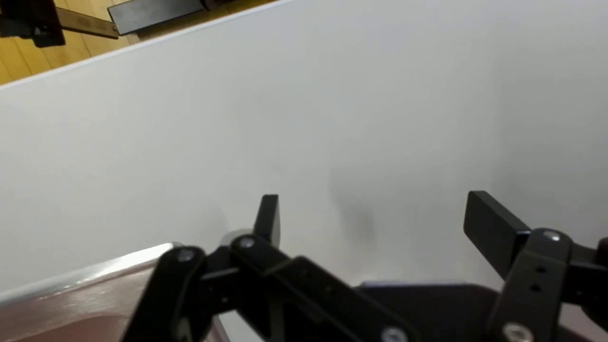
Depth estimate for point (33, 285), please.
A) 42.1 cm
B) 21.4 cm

B

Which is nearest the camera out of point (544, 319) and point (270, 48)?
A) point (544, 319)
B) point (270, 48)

A

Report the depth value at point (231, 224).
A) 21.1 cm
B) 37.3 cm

A

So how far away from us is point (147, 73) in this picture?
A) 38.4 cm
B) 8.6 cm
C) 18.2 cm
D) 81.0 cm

C

